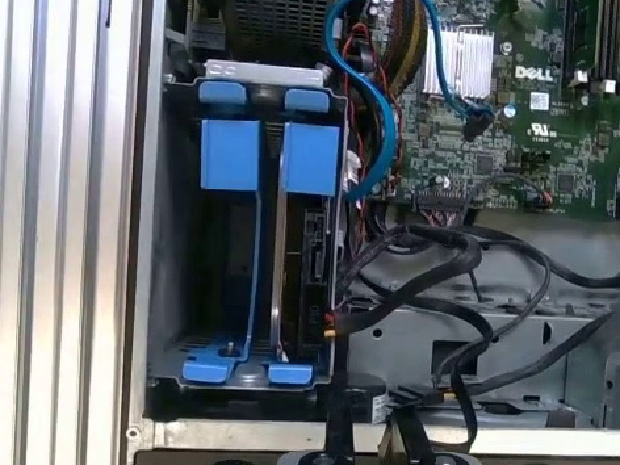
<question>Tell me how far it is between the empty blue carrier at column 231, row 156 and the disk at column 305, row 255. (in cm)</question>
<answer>4.6 cm</answer>
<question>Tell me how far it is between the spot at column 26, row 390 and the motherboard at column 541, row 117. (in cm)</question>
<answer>38.1 cm</answer>
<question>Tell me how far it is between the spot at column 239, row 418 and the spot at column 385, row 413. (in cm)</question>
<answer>6.9 cm</answer>
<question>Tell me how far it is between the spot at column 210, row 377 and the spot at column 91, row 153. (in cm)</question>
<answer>21.4 cm</answer>
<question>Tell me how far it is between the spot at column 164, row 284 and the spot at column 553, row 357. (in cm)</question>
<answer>18.8 cm</answer>
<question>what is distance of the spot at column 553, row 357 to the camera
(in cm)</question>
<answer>24.8 cm</answer>
